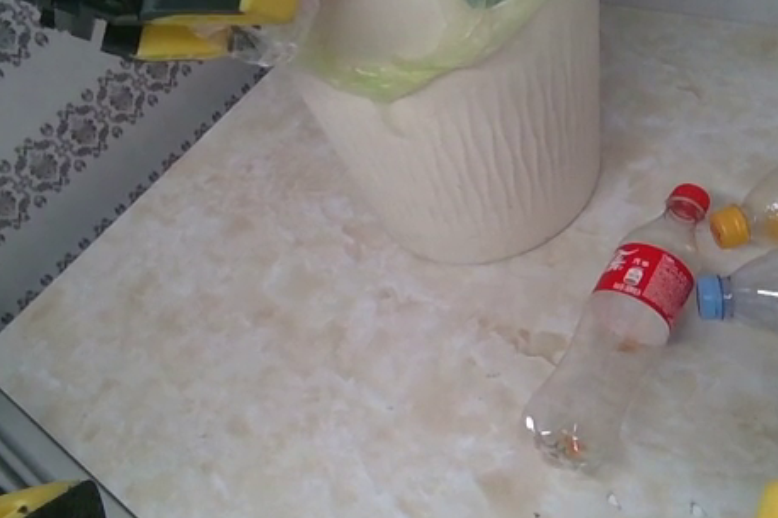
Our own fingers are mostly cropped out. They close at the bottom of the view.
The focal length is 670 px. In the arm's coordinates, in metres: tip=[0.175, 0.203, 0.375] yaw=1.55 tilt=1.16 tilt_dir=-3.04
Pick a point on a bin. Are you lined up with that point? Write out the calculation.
Bin: at (449, 67)
Spot straight below the gripper: below the picture
Offset right in the picture ≈ -0.022 m
Offset up in the picture ≈ 0.312 m
Picture right, in the arm's axes = (cos(yaw), sin(yaw)) = (cos(1.55), sin(1.55)) = (0.021, 1.000)
Picture up, in the arm's axes = (-sin(yaw), cos(yaw)) = (-1.000, 0.021)
Move = offset right · picture right + offset up · picture up = -0.022 · (0.021, 1.000) + 0.312 · (-1.000, 0.021) = (-0.312, -0.015) m
New position = tip + move = (0.175, 0.203) + (-0.312, -0.015) = (-0.137, 0.188) m
Length of the move = √((-0.312)² + (-0.015)²) = 0.312 m
Lined up (within 0.02 m)? 0.312 ≥ 0.02, so no
